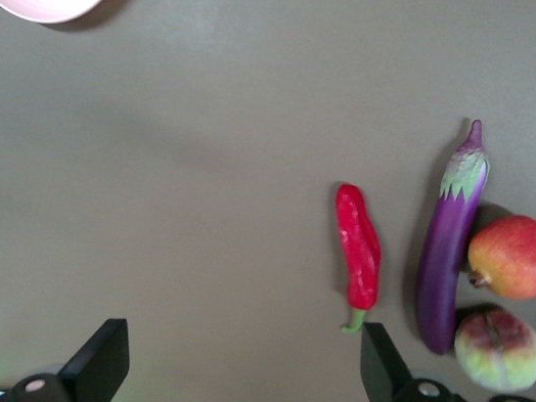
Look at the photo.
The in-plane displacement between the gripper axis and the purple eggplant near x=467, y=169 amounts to 0.20 meters right and 0.07 meters up.
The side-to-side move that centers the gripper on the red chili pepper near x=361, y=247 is 0.10 meters right.
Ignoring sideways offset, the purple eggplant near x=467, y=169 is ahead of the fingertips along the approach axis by 0.21 meters.
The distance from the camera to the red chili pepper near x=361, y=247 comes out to 0.41 meters.
